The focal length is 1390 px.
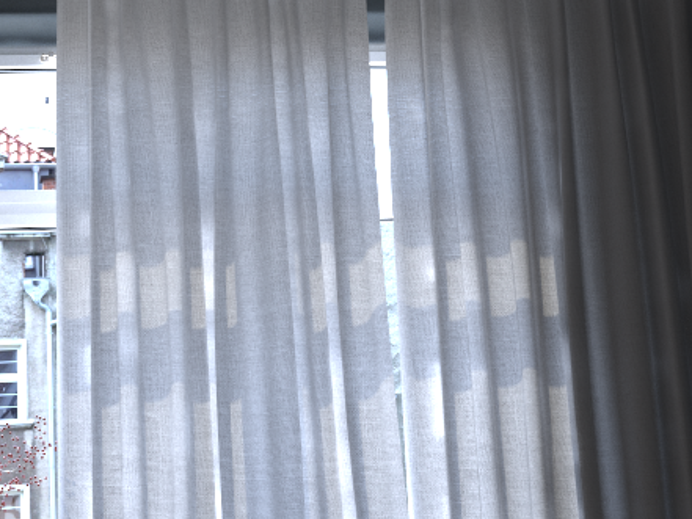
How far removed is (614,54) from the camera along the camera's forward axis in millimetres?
3865

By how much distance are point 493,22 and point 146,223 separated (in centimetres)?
113

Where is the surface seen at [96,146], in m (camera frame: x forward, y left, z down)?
(3.64, 0.65, -0.29)

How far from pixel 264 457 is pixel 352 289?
1.61ft

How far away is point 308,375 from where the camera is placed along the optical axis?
3.59m

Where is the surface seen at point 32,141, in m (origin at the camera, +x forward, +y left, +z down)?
(4.08, 0.91, -0.34)

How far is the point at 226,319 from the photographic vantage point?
3582mm

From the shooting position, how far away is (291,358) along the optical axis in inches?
140

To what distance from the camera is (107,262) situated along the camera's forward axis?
3.58 m

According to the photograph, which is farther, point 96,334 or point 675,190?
point 675,190

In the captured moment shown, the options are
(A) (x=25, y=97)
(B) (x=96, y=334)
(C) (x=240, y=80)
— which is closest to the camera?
(B) (x=96, y=334)

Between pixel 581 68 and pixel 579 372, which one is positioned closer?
pixel 579 372

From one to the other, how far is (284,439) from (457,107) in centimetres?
104

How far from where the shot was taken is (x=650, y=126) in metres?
3.83

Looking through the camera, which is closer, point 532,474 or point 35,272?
point 532,474

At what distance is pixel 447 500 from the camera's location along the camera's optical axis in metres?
3.58

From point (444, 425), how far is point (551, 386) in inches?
11.9

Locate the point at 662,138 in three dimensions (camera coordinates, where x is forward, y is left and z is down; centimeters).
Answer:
(390, -89, -34)

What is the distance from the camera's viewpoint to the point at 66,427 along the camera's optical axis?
138 inches

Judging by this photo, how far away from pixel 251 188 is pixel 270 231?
0.47ft

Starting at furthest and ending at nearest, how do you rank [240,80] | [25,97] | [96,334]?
[25,97]
[240,80]
[96,334]

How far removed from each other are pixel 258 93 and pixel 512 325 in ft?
3.03

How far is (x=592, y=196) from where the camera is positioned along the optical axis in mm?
3822
